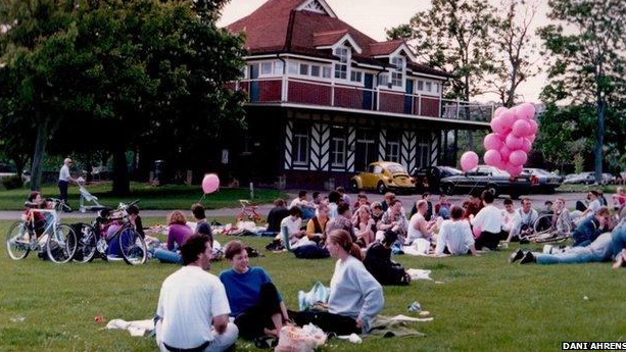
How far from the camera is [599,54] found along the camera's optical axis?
6208cm

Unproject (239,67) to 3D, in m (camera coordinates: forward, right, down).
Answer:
(45.91, -3.77, -5.55)

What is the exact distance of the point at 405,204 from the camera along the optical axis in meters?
40.1

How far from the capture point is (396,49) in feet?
178

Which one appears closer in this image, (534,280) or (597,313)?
(597,313)

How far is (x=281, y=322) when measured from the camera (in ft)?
32.8

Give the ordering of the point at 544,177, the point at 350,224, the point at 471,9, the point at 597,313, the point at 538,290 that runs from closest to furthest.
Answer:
the point at 597,313 < the point at 538,290 < the point at 350,224 < the point at 544,177 < the point at 471,9

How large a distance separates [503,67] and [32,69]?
42.8 meters

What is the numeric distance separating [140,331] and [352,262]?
8.53ft

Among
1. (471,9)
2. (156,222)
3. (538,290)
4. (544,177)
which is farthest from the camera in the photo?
(471,9)

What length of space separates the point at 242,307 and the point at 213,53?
117ft

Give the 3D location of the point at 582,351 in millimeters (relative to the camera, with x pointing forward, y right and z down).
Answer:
(9116, 2746, 1789)

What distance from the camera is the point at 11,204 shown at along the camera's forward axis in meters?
37.2

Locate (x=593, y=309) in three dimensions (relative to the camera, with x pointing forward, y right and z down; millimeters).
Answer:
(11631, 3649, 1738)

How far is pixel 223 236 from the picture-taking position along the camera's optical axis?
83.7ft

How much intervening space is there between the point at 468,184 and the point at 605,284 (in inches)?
1299

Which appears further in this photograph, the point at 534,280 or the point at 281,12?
the point at 281,12

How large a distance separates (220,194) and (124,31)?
9.10 metres

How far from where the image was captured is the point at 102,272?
54.2ft

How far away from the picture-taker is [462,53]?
7056 centimetres

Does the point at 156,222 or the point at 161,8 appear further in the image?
the point at 161,8

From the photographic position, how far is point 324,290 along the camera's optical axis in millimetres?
11859

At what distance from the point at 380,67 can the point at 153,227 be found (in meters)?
29.5
